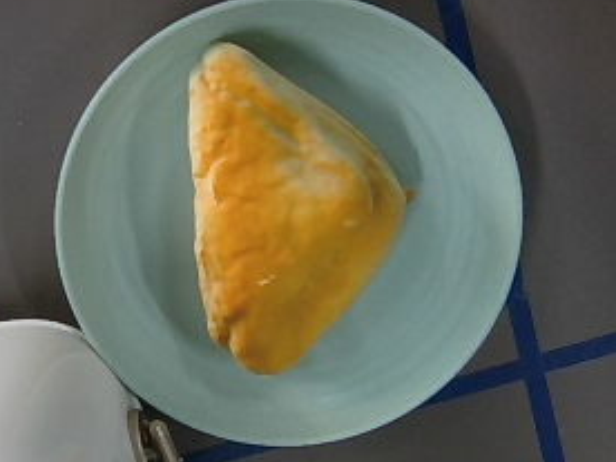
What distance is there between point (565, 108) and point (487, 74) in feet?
0.126

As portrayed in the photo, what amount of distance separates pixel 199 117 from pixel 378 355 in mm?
141

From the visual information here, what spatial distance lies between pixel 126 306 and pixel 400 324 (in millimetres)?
125

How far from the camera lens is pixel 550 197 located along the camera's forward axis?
47.7cm

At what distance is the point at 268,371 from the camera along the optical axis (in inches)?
17.89

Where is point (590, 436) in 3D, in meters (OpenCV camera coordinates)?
(0.135, 0.099, 0.510)

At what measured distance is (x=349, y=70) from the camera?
1.466 ft

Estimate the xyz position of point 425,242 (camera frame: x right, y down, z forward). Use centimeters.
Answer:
(5.2, 0.5, 46.9)

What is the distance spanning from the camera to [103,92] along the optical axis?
1.369ft

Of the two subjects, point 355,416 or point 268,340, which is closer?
point 268,340

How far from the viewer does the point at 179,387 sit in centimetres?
46.5

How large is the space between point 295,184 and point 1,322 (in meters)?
0.151

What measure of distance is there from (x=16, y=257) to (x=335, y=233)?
5.87 inches

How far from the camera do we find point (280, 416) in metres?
0.473

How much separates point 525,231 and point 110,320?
0.192m

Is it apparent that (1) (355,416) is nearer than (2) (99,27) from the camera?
No

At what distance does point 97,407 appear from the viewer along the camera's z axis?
1.344 feet

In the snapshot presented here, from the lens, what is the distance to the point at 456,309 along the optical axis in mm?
470

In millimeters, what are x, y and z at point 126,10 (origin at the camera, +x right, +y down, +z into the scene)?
(-78, -95, 437)

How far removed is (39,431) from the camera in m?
0.359
